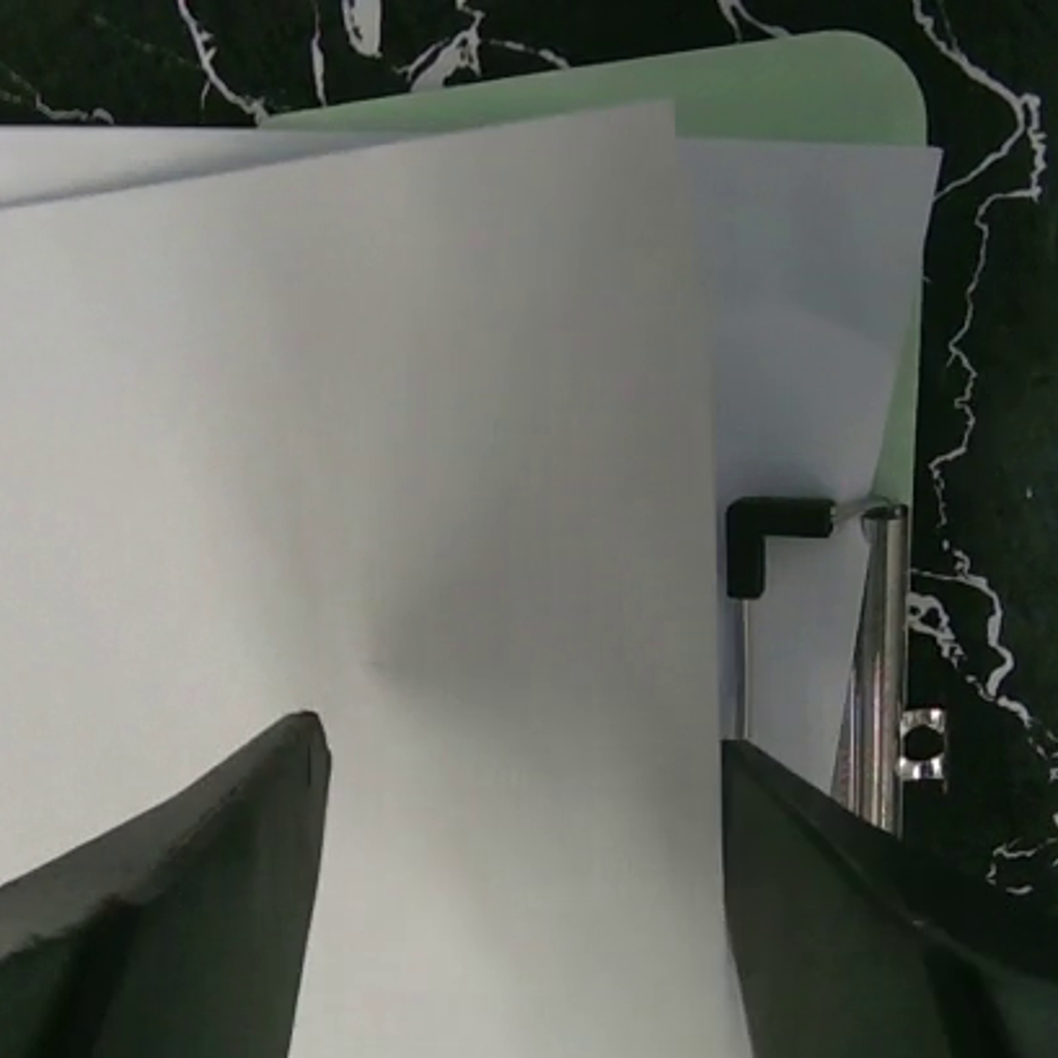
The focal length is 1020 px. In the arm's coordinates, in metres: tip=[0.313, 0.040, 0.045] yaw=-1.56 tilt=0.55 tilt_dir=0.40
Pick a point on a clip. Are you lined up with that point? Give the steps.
Clip: at (769, 531)
Spot straight below the gripper: (552, 676)
Gap right in the picture ≈ 0.035 m
Gap up in the picture ≈ 0.030 m
Picture right, in the arm's axes = (cos(yaw), sin(yaw)) = (cos(-1.56), sin(-1.56)) = (0.011, -1.000)
Picture up, in the arm's axes = (-sin(yaw), cos(yaw)) = (1.000, 0.011)
Move = gap right × picture right + gap up × picture up = 0.035 × (0.011, -1.000) + 0.030 × (1.000, 0.011) = (0.030, -0.035) m
Target = tip + move = (0.313, 0.040) + (0.030, -0.035) = (0.343, 0.005) m
Distance to move = √(0.030² + (-0.035)²) = 0.046 m
Lined up (within 0.02 m)? 0.046 ≥ 0.02, so no
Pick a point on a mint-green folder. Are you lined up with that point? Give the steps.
Mint-green folder: at (821, 78)
Spot straight below the gripper: (552, 676)
Gap right in the picture ≈ 0.038 m
Gap up in the picture ≈ 0.093 m
Picture right, in the arm's axes = (cos(yaw), sin(yaw)) = (cos(-1.56), sin(-1.56)) = (0.011, -1.000)
Picture up, in the arm's axes = (-sin(yaw), cos(yaw)) = (1.000, 0.011)
Move = gap right × picture right + gap up × picture up = 0.038 × (0.011, -1.000) + 0.093 × (1.000, 0.011) = (0.093, -0.037) m
Target = tip + move = (0.313, 0.040) + (0.093, -0.037) = (0.406, 0.003) m
Distance to move = √(0.093² + (-0.037)²) = 0.100 m
Lined up (within 0.02 m)? 0.100 ≥ 0.02, so no
